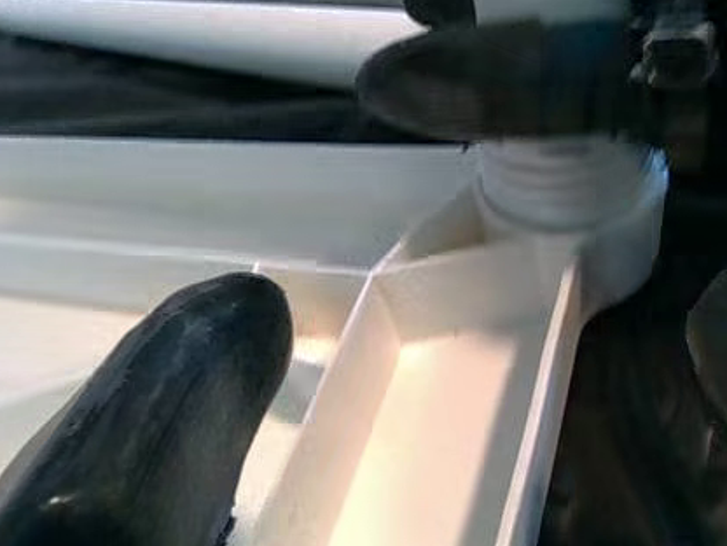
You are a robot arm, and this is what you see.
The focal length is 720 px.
<question>Please give distance of pixel <647, 300> from pixel <240, 385>. Use cm. Roughly is fine.</question>
<answer>around 14 cm</answer>
<question>What's the depth to pixel <240, 385> in cm? Roughly is fine.</question>
<answer>around 9 cm</answer>
<question>Any idea how far pixel <619, 349> is from pixel <453, 282> in cm? Roughly is fine.</question>
<answer>around 5 cm</answer>
<question>For this image, determine the depth of pixel <453, 282>. Use cm. Roughly is fine.</question>
<answer>around 19 cm</answer>
<question>Could you tell me how far apart pixel <411, 342> and pixel <477, 193> really are in cm? Roughly is fine.</question>
<answer>around 5 cm</answer>
